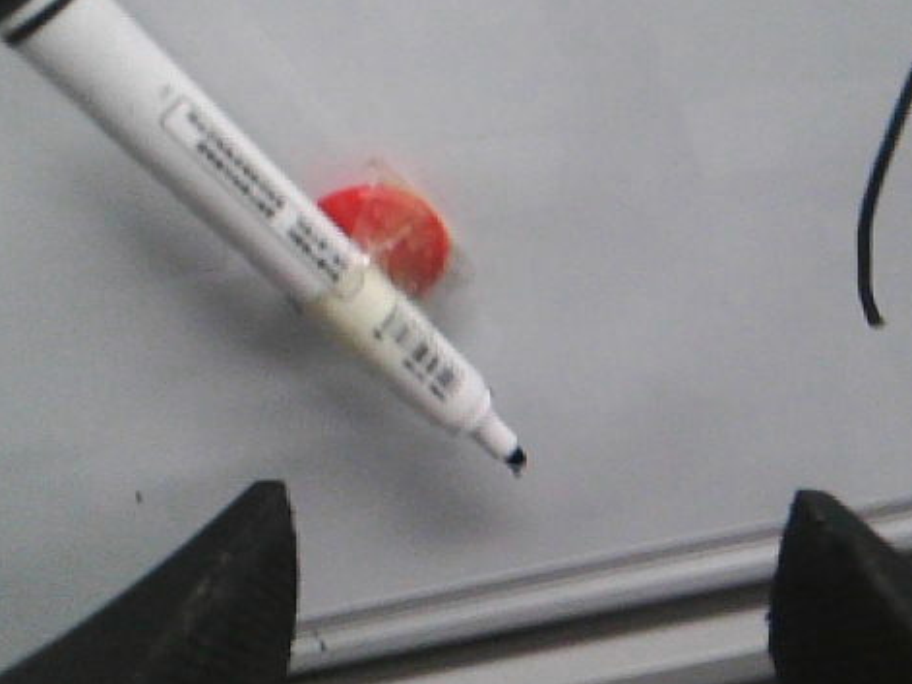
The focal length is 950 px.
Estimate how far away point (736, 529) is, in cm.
26.5
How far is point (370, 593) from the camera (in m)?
0.261
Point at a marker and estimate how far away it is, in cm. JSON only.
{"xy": [41, 0], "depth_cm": 13.2}
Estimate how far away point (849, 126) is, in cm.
19.1
